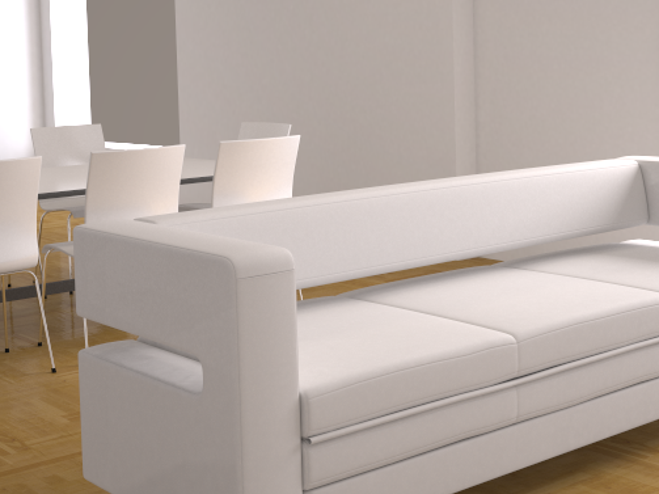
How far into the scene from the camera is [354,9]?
7.81m

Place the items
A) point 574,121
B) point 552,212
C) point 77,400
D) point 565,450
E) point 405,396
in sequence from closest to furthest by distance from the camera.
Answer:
point 405,396, point 565,450, point 552,212, point 77,400, point 574,121

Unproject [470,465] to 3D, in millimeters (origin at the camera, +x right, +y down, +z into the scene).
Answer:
(382, 587, 3228)

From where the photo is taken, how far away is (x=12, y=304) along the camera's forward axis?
251 inches

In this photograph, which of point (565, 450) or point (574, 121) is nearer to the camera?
point (565, 450)

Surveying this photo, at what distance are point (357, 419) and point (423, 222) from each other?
44.0 inches

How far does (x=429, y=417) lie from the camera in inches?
122

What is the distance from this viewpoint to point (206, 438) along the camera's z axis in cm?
282

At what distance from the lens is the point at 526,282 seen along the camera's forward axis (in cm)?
393

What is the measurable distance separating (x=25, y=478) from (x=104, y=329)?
204cm

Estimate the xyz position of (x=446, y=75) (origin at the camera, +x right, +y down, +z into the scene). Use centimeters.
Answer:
(73, -108, 723)

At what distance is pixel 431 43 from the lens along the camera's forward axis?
7289mm

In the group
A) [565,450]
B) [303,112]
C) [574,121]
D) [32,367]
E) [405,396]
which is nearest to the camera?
[405,396]

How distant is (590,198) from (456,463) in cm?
160

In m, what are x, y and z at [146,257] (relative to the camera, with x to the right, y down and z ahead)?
(-0.46, 0.03, 2.95)

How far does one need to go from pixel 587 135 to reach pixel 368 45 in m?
1.77

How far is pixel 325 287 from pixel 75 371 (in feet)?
6.47

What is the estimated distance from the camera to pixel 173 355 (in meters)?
3.21

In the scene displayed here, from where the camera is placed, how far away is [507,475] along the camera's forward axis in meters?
3.68

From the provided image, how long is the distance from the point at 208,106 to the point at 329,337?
629 cm

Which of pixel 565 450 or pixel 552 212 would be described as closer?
pixel 565 450

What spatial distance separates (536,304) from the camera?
3.59m

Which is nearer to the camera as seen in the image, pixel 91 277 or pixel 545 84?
pixel 91 277
